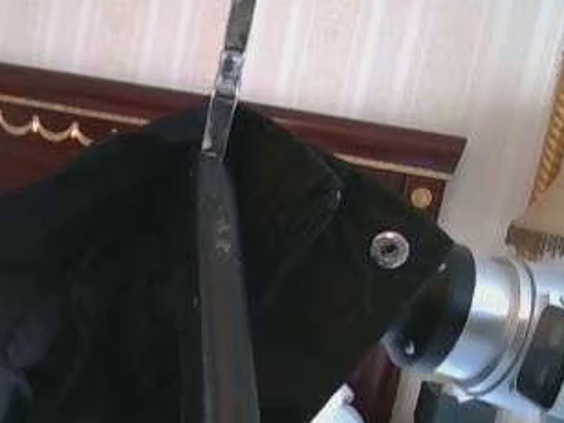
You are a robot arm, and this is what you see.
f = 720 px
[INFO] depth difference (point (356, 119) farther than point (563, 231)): 1.1 feet
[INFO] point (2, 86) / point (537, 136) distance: 4.2 feet
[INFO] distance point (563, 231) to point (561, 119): 1.3 feet
